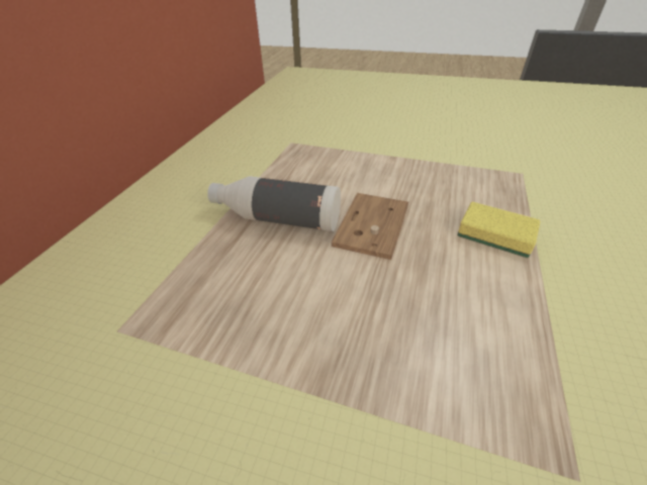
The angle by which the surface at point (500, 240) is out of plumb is 0°.
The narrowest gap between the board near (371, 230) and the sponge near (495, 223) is 8 cm.
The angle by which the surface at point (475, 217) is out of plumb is 90°.
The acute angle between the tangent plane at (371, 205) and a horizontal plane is 0°.
